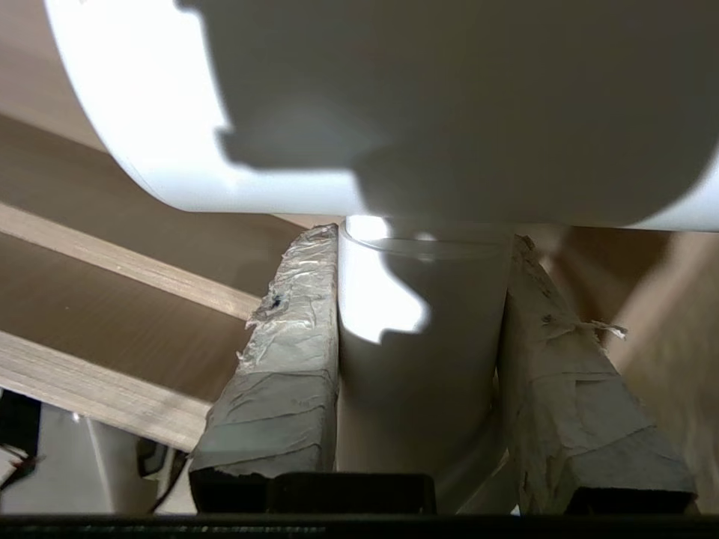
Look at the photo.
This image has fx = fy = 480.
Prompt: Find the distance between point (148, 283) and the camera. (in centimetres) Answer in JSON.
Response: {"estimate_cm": 29.1}

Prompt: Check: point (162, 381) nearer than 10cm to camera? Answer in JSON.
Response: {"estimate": false}

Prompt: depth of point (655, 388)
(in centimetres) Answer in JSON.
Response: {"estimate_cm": 38.5}

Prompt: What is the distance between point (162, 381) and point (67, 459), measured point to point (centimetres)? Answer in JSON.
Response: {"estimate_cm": 45.3}

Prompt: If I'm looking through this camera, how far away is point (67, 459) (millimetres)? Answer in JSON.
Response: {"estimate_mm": 569}

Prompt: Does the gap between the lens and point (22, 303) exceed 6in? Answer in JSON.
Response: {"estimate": true}

